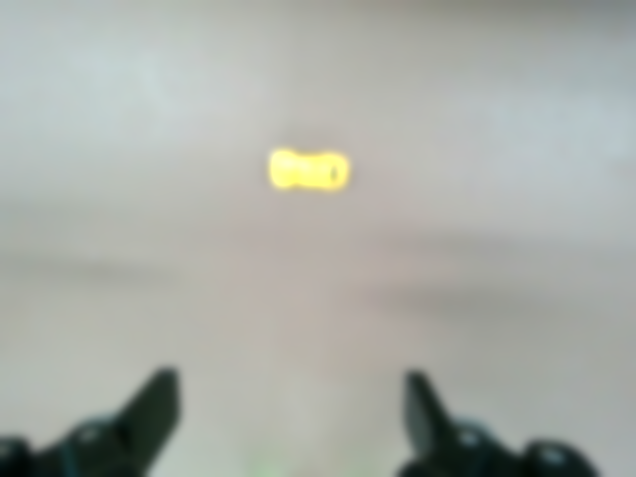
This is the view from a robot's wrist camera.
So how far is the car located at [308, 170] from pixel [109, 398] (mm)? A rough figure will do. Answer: Best guess: 498 mm.
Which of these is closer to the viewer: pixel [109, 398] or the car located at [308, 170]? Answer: The car located at [308, 170], it seems.
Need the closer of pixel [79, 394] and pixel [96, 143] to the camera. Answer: Pretty sure it's pixel [96, 143].
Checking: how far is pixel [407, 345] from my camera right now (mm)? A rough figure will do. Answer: 600 mm from the camera.
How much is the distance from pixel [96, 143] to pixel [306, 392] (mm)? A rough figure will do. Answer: That's roughly 488 mm.
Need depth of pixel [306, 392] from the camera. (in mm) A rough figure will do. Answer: 621 mm, roughly.
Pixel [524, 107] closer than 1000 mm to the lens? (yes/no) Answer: yes
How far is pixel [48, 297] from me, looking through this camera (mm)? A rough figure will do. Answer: It's 587 mm away.
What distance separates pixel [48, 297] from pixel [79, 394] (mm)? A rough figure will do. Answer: Best guess: 170 mm.
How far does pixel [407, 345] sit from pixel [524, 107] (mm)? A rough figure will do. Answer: Just about 382 mm.
